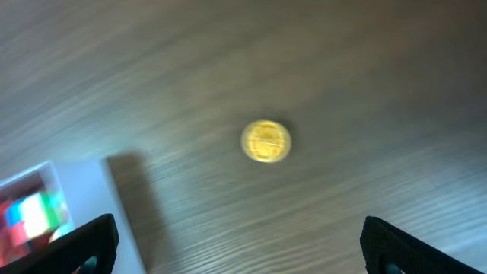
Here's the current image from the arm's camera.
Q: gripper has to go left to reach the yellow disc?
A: no
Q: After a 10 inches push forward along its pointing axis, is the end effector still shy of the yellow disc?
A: no
